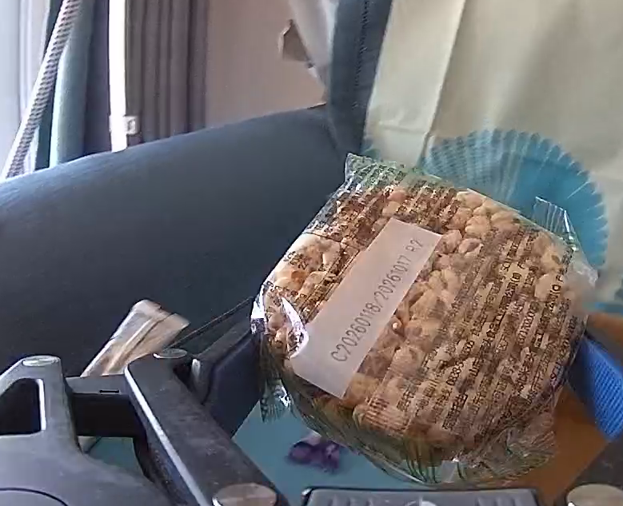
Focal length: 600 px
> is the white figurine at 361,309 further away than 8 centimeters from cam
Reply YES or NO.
I can't see the white figurine here.
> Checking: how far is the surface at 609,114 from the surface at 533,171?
Somewhere around 11.0 centimeters.
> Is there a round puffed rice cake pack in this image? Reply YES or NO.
YES
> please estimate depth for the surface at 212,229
The camera is 54.4 centimeters from the surface at 212,229.
